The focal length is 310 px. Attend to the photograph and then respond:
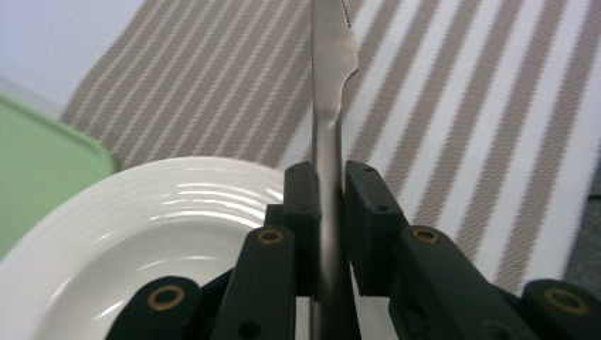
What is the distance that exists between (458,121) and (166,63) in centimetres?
19.0

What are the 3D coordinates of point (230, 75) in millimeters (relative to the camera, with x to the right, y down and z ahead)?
(-45, -61, 200)

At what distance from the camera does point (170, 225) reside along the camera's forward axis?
150mm

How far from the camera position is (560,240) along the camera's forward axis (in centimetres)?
15.2

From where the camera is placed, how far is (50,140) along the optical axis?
0.660 feet

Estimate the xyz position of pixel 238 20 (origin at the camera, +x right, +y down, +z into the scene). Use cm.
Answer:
(-4.2, -10.3, 21.2)

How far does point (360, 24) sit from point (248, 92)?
3.34 inches

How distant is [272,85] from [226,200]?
0.085m

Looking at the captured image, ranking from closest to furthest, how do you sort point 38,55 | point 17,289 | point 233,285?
point 233,285
point 17,289
point 38,55

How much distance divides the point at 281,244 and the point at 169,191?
0.100 metres

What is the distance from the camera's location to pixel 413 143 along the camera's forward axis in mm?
172

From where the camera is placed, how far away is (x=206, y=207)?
0.147 m

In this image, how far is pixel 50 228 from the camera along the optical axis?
0.485 feet

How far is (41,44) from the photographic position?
0.746ft

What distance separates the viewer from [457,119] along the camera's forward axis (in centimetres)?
17.4

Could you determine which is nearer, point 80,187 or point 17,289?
point 17,289

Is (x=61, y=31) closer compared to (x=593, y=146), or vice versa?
(x=593, y=146)

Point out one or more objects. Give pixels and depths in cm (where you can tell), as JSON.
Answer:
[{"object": "white plate", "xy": [142, 248], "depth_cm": 15.3}, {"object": "tray", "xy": [43, 156], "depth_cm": 19.9}, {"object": "knife", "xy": [332, 64]}, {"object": "striped placemat", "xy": [461, 106], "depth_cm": 17.6}]
